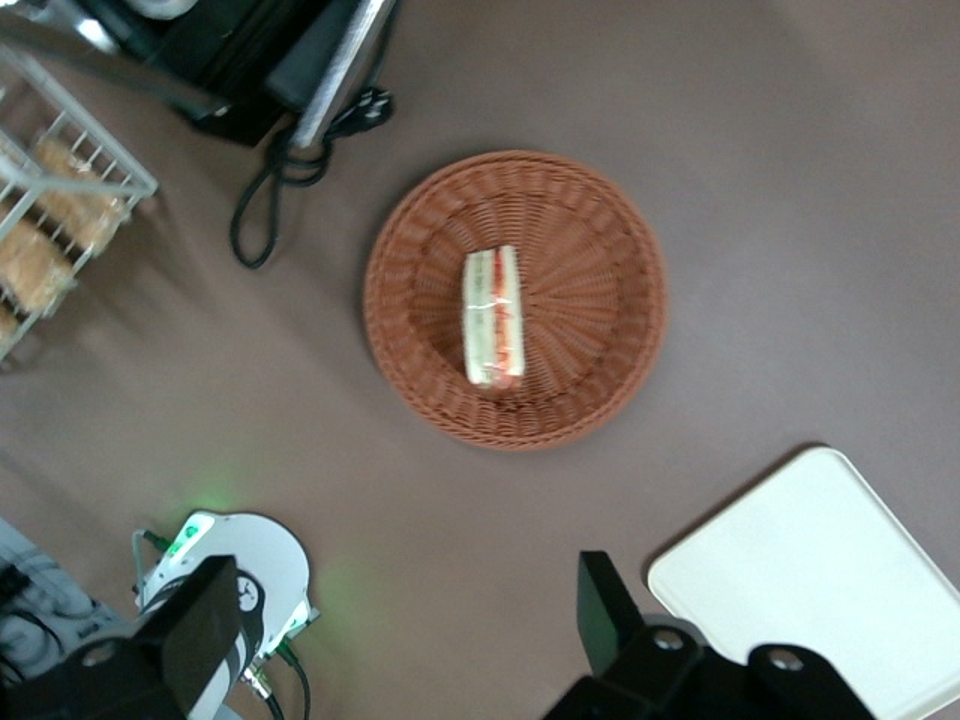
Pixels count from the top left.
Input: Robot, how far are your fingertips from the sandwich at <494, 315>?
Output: about 38.8 centimeters
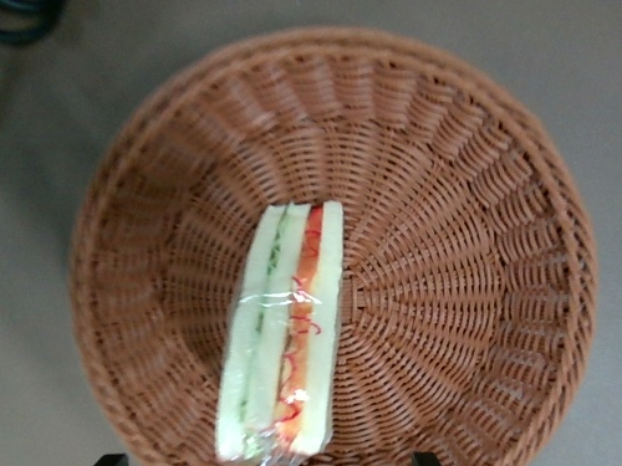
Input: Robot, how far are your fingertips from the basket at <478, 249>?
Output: about 18.9 centimeters
